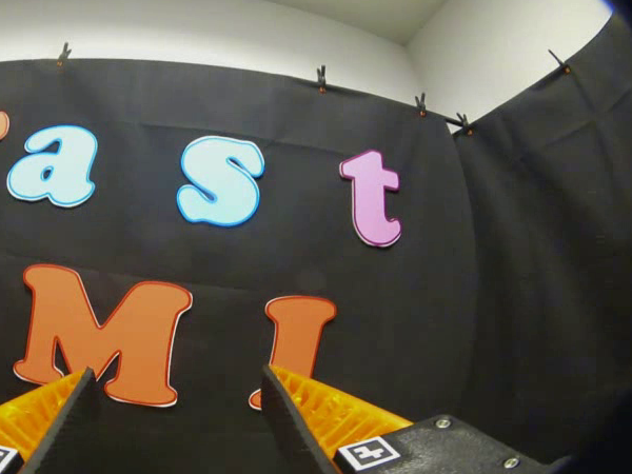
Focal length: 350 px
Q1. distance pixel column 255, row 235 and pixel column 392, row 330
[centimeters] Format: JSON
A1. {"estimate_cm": 41.6}

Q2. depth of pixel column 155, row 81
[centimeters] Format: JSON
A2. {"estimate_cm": 72.6}

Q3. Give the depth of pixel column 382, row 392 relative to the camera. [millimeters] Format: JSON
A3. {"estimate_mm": 729}

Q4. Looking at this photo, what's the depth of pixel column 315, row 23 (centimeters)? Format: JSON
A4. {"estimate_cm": 197.0}

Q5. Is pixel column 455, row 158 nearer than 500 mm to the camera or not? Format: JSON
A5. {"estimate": false}

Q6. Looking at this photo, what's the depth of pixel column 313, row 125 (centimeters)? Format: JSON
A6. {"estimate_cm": 86.9}

